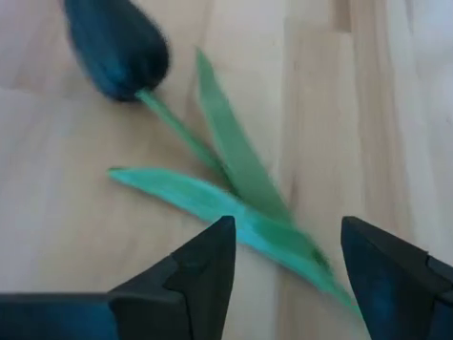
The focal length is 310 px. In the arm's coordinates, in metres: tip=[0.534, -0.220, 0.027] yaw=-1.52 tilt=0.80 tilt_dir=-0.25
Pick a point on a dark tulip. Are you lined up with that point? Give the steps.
Dark tulip: pixel (117, 48)
Spot straight below the gripper: (274, 238)
Offset right in the image: about -0.070 m
Offset up in the image: about 0.069 m
Image right, in the arm's axes = (cos(yaw), sin(yaw)) = (cos(-1.52), sin(-1.52)) = (0.051, -0.999)
Image up, in the arm's axes = (-sin(yaw), cos(yaw)) = (0.999, 0.051)
Move = offset right * image right + offset up * image up = -0.070 * (0.051, -0.999) + 0.069 * (0.999, 0.051) = (0.065, 0.073) m
Goal = tip + move = (0.534, -0.220) + (0.065, 0.073) = (0.599, -0.147) m
Distance to move = sqrt(0.065^2 + 0.073^2) = 0.098 m
Lined up (within 0.02 m)? 0.098 >= 0.02, so no
